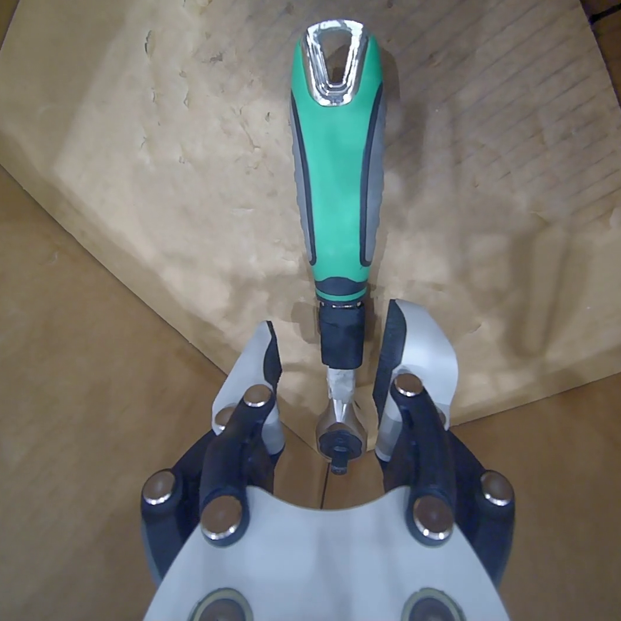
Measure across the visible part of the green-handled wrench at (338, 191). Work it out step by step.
Physical size ≈ 18.9 cm
Opposite edges: (338, 19), (338, 473)
Size in pixels = 473 − 19 = 454 px
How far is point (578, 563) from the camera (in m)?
0.10
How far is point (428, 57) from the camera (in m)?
0.09
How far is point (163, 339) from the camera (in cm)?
16.0
